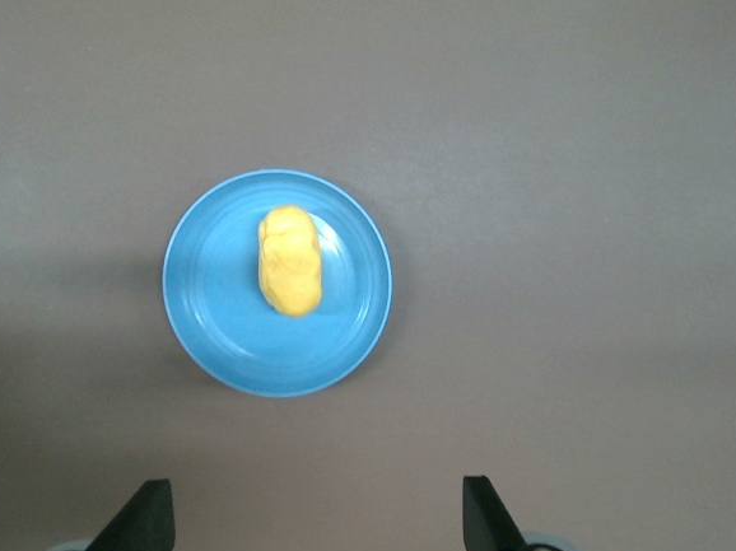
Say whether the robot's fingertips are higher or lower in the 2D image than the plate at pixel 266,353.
Lower.
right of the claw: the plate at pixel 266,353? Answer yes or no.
No.
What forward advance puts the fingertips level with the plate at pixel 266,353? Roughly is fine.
29 centimeters.
